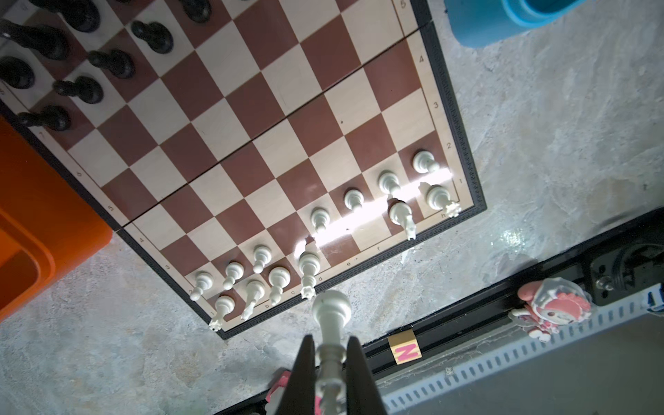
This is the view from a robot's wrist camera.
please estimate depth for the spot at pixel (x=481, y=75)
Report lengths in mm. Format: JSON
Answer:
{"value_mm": 179}
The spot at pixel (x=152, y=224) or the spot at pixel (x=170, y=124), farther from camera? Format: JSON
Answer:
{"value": "spot at pixel (x=152, y=224)"}
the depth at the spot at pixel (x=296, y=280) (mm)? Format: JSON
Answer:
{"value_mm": 223}
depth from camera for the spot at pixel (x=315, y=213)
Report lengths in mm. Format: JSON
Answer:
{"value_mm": 193}
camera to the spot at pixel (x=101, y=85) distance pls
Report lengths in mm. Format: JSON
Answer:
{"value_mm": 159}
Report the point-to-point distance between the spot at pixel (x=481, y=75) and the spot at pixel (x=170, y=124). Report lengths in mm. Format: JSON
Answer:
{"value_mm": 236}
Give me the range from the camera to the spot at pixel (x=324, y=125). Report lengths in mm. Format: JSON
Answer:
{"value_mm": 173}
